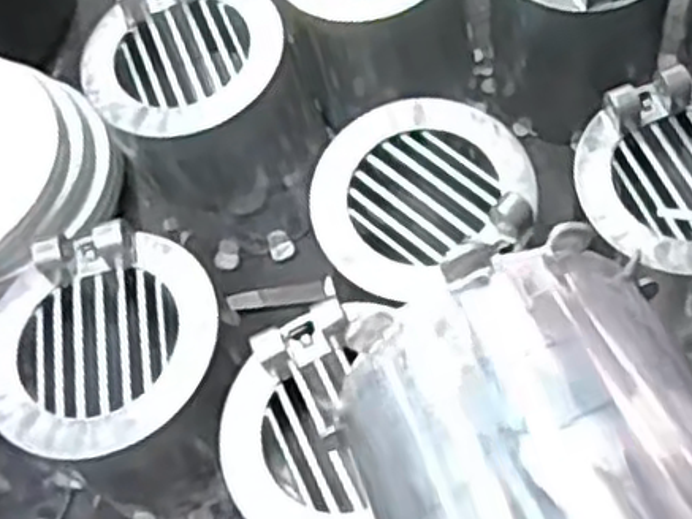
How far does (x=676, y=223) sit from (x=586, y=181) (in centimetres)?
3.9

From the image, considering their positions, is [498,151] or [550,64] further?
[550,64]

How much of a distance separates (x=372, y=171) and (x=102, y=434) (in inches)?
5.39

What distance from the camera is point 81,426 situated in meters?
0.37

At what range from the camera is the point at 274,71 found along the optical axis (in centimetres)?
42.8

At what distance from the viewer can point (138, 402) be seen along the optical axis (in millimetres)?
369

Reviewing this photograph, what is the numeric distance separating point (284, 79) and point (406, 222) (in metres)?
0.10

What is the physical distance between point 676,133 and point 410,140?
10.8 cm

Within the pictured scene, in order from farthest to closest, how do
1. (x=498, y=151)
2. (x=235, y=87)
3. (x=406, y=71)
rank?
(x=406, y=71) > (x=235, y=87) > (x=498, y=151)

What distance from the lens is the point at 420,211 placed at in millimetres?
383

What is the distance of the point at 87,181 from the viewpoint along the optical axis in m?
0.49

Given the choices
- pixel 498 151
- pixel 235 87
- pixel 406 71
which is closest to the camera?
pixel 498 151

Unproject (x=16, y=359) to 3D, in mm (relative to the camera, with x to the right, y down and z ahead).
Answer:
(-120, 36, 388)

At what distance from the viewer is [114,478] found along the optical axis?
0.42m

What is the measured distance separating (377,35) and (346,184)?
92 mm

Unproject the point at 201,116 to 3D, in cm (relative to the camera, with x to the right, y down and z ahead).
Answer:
(-6.0, -6.1, 42.3)

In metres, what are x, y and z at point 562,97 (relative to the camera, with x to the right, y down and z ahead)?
(0.110, -0.082, 0.487)

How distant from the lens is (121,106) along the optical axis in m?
0.43

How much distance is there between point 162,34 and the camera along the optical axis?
0.45 metres

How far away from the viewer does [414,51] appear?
0.46m

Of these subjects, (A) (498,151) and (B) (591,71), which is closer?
(A) (498,151)

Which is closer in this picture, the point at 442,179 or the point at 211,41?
the point at 442,179

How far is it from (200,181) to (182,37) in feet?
0.21
